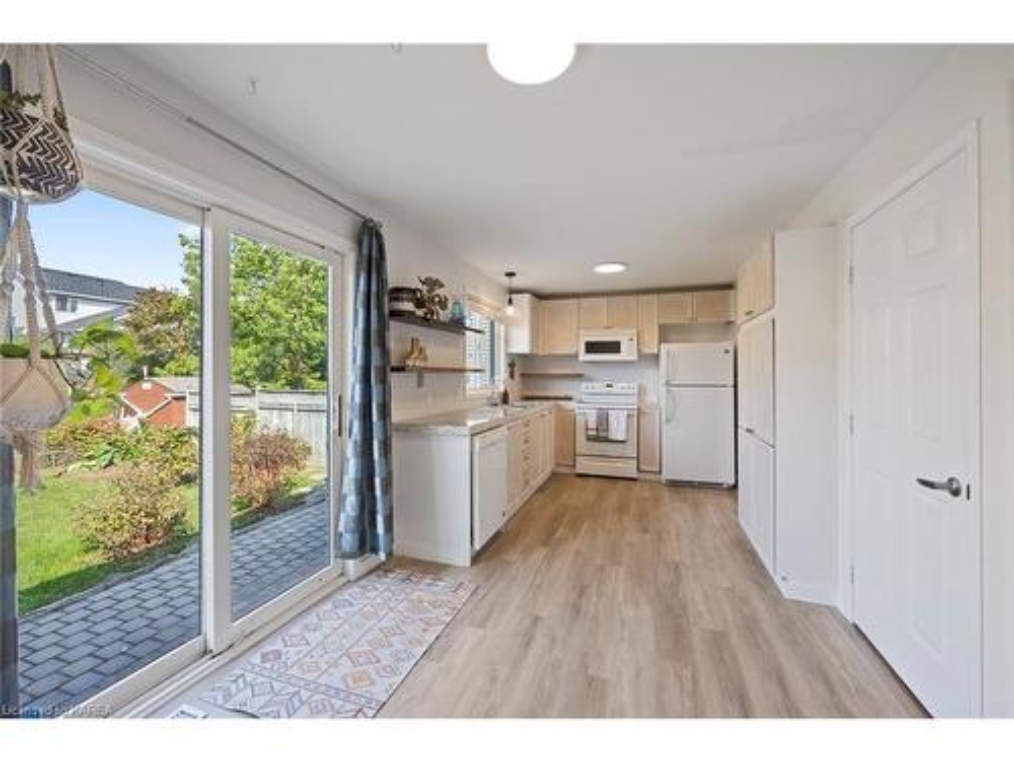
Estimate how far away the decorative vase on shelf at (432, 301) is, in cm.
330.3
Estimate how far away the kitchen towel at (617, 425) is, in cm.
507.8
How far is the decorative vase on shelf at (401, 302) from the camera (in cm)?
294.9
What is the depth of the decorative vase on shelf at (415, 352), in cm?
321.7
